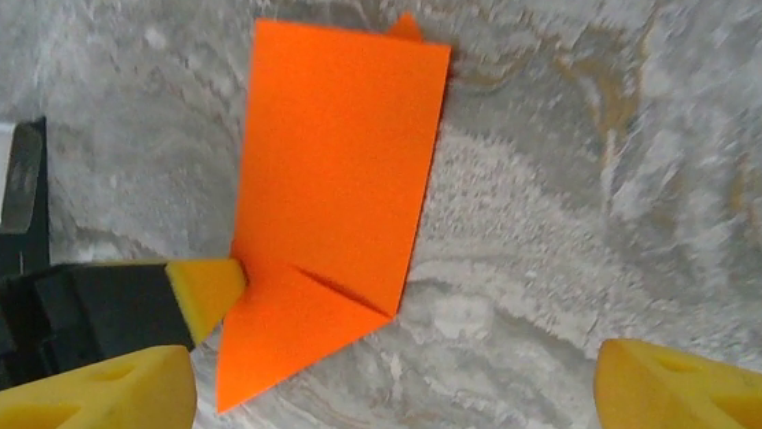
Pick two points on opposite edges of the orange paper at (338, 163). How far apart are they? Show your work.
Actual span ≈ 13.5 cm
Opposite edges: (317, 359), (353, 32)
Apparent span = sqrt((353 - 317)^2 + (359 - 32)^2) = 329 px
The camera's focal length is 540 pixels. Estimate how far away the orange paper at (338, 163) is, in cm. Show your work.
Depth = focal length * actual span / apparent span = 540 * 13.5 / 329 = 22.2 cm
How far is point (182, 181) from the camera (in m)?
0.313
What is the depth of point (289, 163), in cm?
23.3
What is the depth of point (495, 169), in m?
0.170
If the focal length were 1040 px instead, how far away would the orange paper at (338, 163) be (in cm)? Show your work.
Depth = focal length * actual span / apparent span = 1040 * 13.5 / 329 = 42.7 cm
